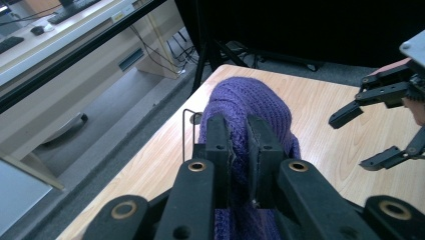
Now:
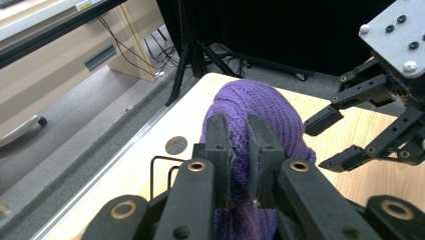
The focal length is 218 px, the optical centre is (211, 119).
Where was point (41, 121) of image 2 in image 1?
[83, 117]
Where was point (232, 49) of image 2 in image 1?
[246, 46]
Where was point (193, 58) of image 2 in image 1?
[211, 56]
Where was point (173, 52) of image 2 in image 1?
[193, 51]
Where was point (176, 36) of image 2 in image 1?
[195, 37]
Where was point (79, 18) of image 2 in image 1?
[117, 27]
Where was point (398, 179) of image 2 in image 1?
[358, 132]
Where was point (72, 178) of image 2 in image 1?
[112, 163]
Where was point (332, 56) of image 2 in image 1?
[340, 46]
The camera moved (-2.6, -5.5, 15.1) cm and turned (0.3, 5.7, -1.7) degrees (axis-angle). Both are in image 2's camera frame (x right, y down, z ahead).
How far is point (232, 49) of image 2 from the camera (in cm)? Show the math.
Match in image 1: (246, 46)
Lens distortion: small
Without the rotation = (246, 46) rotated by (-0.3, -5.7, 1.7) degrees = (226, 49)
Disparity in x = 226 - 232 = -6 px, too small to triangulate
Depth by eye ~ 159.0 cm
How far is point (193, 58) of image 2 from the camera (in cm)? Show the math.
Match in image 1: (211, 56)
Lens distortion: small
Without the rotation = (211, 56) rotated by (-0.3, -5.7, 1.7) degrees = (191, 57)
Disparity in x = 191 - 193 = -2 px, too small to triangulate
Depth by eye ~ 147.4 cm
